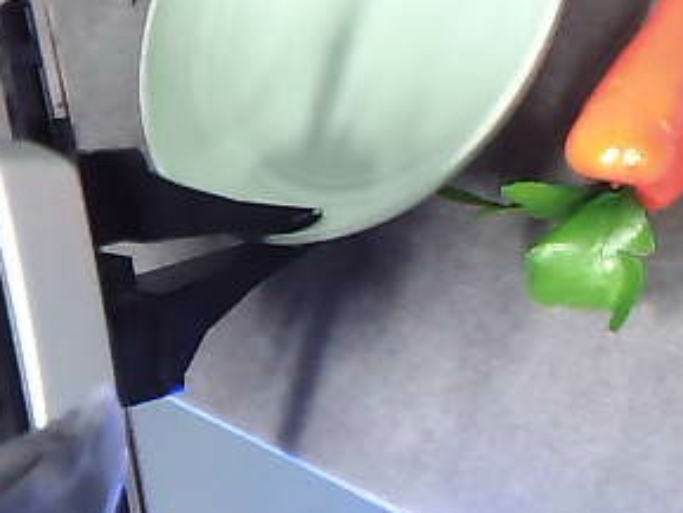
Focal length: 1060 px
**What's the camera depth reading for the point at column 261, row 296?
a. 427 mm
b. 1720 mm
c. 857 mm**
a

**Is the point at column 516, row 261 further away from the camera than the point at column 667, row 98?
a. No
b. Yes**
b

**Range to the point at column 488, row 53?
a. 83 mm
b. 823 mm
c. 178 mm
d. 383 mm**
d

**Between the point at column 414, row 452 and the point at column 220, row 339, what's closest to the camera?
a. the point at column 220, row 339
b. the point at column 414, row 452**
b

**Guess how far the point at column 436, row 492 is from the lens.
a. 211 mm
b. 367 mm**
b

